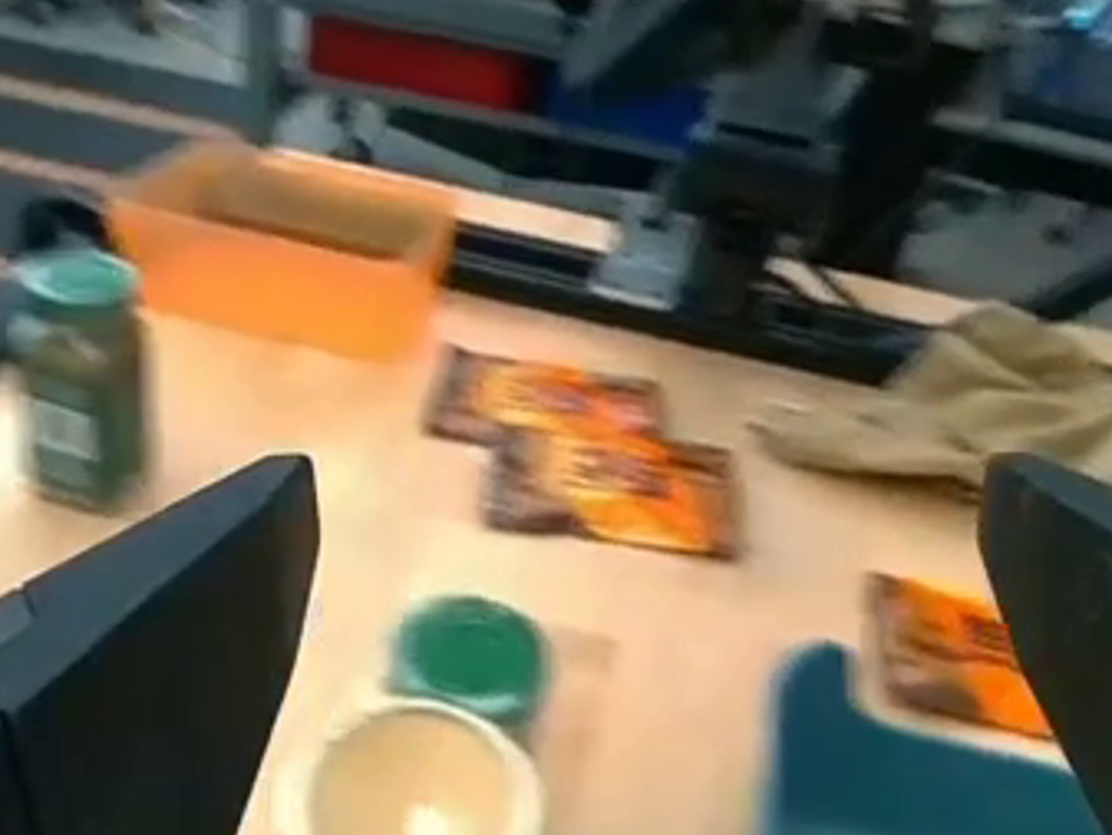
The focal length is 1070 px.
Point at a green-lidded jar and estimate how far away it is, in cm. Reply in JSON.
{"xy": [473, 648], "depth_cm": 29.3}
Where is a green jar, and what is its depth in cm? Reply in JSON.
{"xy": [77, 338], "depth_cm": 43.7}
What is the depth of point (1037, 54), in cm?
128.6
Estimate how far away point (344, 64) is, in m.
2.494
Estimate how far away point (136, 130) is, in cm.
322.5
